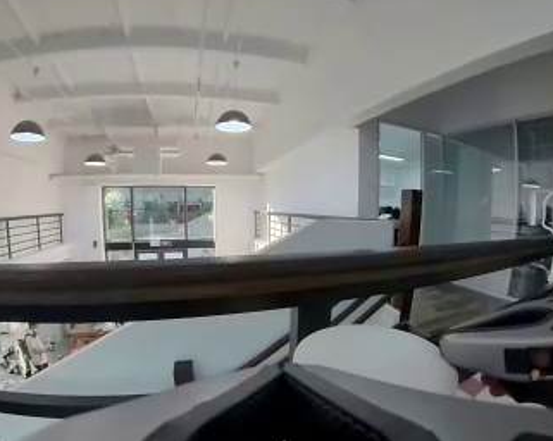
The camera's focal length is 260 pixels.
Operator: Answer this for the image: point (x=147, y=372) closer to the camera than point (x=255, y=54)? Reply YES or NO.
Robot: YES.
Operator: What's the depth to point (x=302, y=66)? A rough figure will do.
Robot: Roughly 4.0 meters.
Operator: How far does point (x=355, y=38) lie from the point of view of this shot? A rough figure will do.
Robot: Roughly 2.6 meters.
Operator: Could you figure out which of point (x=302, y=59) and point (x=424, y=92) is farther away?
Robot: Point (x=302, y=59).
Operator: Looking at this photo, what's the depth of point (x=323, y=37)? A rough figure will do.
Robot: Roughly 3.3 meters.
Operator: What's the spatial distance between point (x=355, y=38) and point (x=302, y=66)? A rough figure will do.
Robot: Roughly 1.5 meters.
